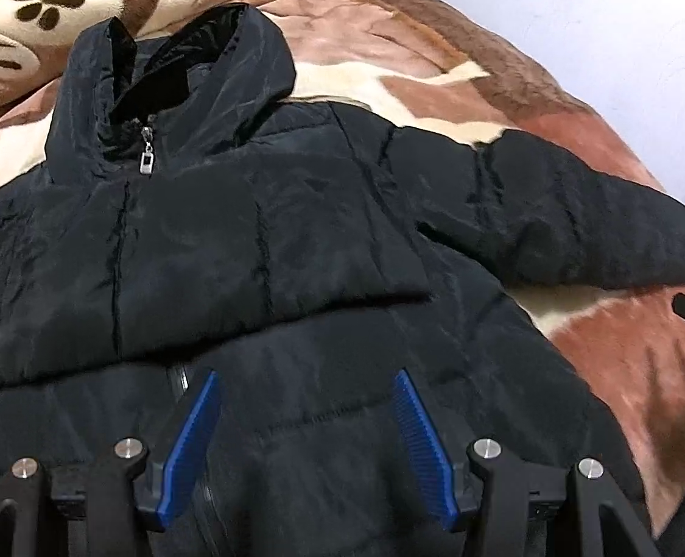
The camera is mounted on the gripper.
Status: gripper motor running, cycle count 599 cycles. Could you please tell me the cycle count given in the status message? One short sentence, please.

The cycle count is 599 cycles.

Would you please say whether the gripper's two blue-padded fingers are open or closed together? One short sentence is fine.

The gripper's fingers are open, with a gap between them.

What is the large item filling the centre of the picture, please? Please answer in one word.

Jacket

Is the spot at pixel <147, 5> nearer the camera than the spot at pixel <82, 98>, or is it the reverse?

The spot at pixel <82, 98>

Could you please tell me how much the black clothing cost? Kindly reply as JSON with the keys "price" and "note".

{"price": null, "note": "The price can't be told from the photo."}

